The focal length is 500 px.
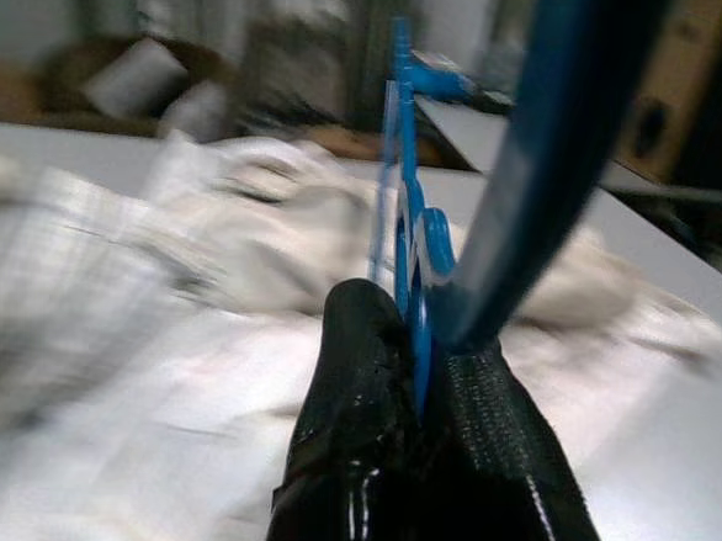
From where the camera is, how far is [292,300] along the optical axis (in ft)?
0.897

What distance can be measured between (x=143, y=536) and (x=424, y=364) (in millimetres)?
154

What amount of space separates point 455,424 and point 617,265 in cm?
36.6

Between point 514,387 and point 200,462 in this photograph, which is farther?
point 200,462

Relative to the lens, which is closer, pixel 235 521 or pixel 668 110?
pixel 235 521

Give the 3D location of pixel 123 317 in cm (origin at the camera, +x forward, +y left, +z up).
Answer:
(24.7, 11.6, -2.3)

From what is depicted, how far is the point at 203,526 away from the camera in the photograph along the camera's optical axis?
0.580ft

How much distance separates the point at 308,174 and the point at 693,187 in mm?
812

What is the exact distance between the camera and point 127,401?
22.0 centimetres

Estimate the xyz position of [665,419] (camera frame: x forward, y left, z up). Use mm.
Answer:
(331, -203, -99)

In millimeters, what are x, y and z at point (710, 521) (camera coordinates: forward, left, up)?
(267, -185, -133)

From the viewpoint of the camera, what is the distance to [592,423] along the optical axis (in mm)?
303

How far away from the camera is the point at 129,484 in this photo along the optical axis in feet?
0.624

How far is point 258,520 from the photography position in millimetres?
180

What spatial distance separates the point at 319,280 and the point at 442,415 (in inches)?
8.70

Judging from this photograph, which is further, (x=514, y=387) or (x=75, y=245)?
(x=75, y=245)

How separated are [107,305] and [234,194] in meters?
0.114

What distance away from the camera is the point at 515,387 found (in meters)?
0.067

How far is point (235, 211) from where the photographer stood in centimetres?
29.3

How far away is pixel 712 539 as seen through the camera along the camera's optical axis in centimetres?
25.8

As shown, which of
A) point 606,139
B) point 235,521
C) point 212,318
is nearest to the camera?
point 606,139

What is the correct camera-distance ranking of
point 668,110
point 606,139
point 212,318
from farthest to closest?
point 668,110 > point 212,318 > point 606,139

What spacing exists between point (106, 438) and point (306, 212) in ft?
0.531
